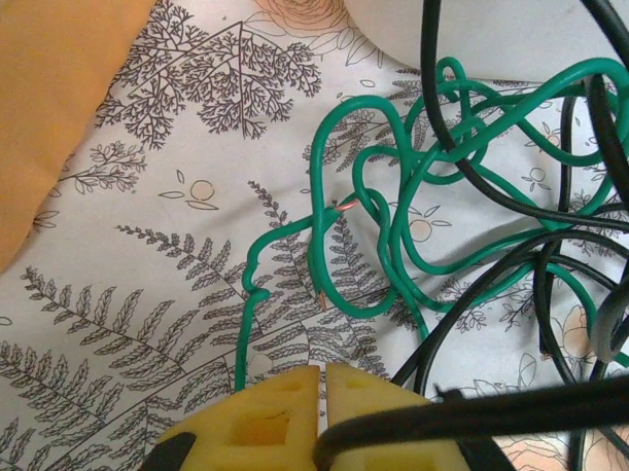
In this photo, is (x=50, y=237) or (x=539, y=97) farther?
(x=50, y=237)

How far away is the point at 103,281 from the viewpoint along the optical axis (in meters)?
0.120

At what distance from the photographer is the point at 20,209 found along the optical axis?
0.368 ft

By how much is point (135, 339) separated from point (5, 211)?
5.0cm

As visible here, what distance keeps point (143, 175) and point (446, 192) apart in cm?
10.2

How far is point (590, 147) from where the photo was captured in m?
0.152

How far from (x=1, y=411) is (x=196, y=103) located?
10.8cm

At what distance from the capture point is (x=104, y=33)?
0.123 meters

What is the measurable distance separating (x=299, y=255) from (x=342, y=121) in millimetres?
51

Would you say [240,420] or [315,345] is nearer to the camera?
[240,420]

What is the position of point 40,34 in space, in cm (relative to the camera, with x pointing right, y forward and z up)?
(-6.6, 9.6, 4.8)

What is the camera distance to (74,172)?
127 mm

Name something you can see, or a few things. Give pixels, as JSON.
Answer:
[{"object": "green cable", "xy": [395, 254]}, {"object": "black cable", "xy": [498, 411]}]

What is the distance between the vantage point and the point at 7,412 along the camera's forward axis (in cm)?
10.8

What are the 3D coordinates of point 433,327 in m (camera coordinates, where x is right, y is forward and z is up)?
(0.038, 0.128, -0.030)

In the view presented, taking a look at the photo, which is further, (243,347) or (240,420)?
(243,347)

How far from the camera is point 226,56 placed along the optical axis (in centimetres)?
14.4

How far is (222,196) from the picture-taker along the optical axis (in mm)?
131
